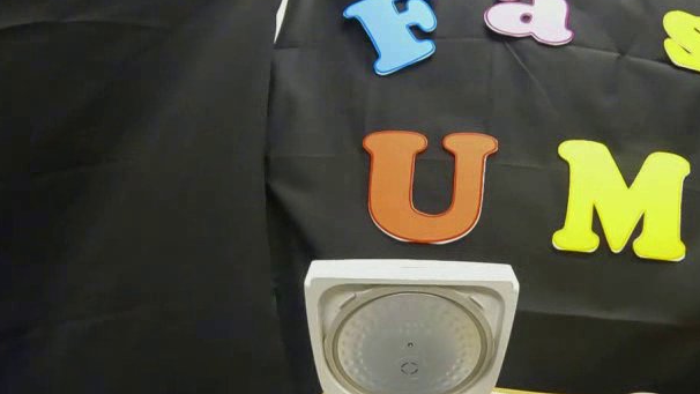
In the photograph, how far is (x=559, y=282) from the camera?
0.697 m

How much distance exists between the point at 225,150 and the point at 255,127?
0.105 metres

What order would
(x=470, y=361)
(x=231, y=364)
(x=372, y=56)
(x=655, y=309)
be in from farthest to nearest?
(x=372, y=56) → (x=231, y=364) → (x=655, y=309) → (x=470, y=361)

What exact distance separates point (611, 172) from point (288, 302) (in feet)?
2.822

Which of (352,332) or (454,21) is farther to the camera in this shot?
(454,21)

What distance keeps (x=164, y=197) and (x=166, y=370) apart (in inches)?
16.82

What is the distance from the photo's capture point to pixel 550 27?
2.366ft

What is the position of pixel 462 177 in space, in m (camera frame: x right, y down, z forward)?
(0.246, -0.055, 0.796)

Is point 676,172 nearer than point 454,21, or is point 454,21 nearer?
point 676,172

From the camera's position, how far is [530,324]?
0.704m

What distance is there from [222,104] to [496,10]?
0.696 meters

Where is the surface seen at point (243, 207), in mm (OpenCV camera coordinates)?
(-256, 18, 862)

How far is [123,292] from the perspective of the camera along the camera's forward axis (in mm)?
650

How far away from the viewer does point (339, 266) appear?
1.215ft

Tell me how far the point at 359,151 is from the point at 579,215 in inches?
21.04

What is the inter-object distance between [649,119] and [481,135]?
41.2cm

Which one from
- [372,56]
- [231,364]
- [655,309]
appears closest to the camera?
[655,309]

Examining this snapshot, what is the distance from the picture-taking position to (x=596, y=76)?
68.3cm

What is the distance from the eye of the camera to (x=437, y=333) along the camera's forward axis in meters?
0.365

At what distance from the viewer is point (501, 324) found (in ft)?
1.134

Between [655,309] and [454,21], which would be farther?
[454,21]

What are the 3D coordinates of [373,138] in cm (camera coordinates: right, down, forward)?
(5.1, -16.0, 87.1)

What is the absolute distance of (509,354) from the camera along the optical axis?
0.712 m
